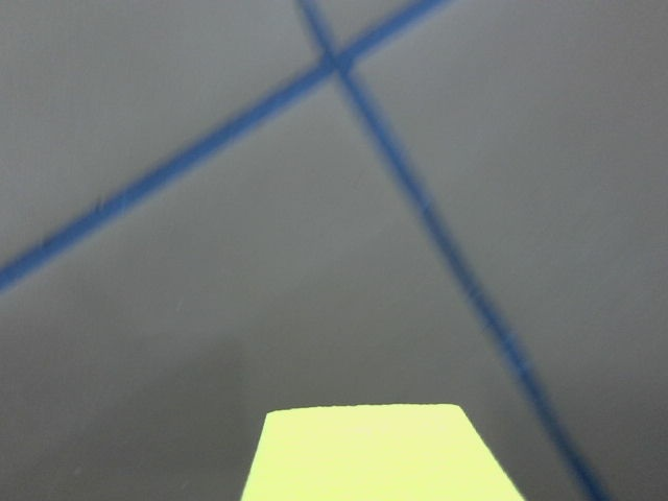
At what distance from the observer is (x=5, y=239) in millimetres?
230

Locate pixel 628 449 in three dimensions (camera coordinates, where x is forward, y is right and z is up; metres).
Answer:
(0.251, 0.153, -0.102)

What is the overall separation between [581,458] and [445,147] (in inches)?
6.87

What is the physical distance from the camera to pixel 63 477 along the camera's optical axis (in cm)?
23.3

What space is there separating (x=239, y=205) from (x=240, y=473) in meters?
0.13

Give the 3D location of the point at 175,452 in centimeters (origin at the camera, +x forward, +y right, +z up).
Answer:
(23.5, -7.7, -9.7)

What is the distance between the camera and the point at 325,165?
9.37 inches

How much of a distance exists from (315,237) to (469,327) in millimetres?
89

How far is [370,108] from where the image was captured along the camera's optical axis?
9.44 inches

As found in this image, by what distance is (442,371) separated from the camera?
0.24 m

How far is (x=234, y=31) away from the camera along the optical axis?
23.6 centimetres

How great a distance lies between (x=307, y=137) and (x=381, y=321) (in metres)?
0.10

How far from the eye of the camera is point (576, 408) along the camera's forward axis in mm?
249

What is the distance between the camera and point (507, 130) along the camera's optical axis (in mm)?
245

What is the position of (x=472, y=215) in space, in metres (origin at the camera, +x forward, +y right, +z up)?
(0.243, 0.069, 0.019)

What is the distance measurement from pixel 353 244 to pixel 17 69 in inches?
7.11

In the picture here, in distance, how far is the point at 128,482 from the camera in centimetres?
23.5

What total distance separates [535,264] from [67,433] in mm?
245
